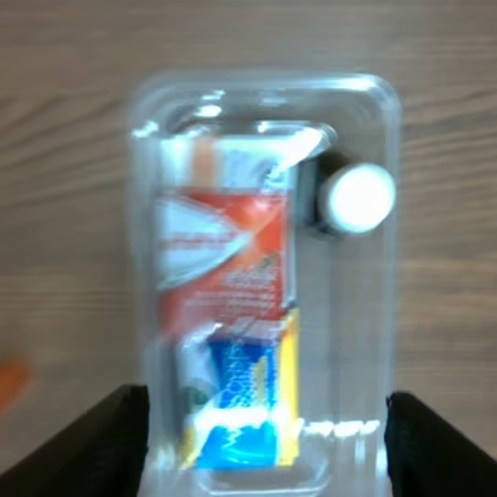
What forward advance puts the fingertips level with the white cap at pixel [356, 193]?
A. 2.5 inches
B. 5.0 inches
B.
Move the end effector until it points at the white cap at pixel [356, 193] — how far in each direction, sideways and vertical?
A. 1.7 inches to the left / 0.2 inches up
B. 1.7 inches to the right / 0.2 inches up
B.
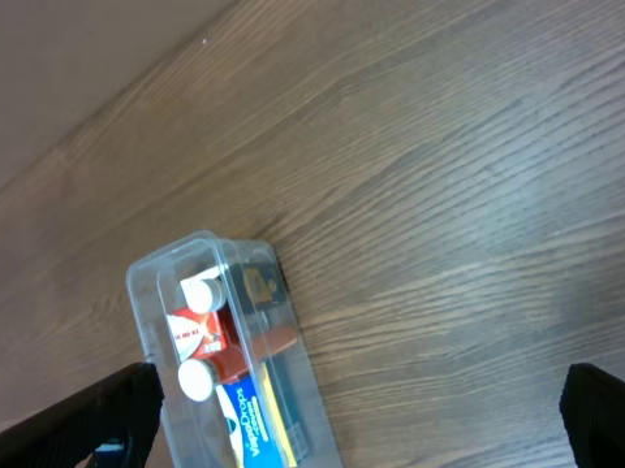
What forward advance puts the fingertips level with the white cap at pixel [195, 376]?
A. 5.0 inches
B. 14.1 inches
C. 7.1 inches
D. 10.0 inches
D.
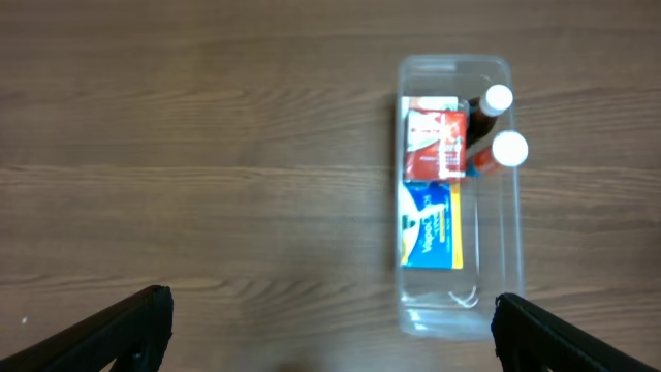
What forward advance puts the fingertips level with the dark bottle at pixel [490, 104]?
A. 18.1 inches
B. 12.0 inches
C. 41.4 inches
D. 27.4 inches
B.
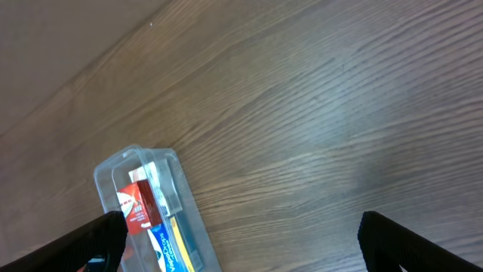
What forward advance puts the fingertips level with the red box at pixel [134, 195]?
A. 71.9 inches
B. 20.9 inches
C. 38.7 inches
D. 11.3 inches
D.
